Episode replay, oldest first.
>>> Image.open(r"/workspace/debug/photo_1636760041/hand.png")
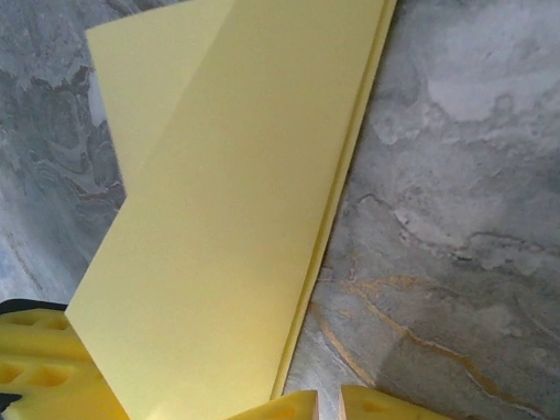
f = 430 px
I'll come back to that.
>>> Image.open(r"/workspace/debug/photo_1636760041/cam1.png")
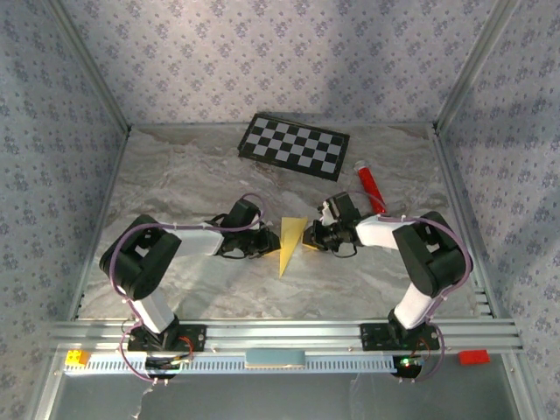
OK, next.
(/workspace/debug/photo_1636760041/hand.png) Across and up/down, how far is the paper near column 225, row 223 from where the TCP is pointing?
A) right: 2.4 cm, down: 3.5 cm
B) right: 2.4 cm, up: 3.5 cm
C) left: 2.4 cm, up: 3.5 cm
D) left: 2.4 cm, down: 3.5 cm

C)

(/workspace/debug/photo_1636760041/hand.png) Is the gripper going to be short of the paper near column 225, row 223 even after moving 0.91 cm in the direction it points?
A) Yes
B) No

A)

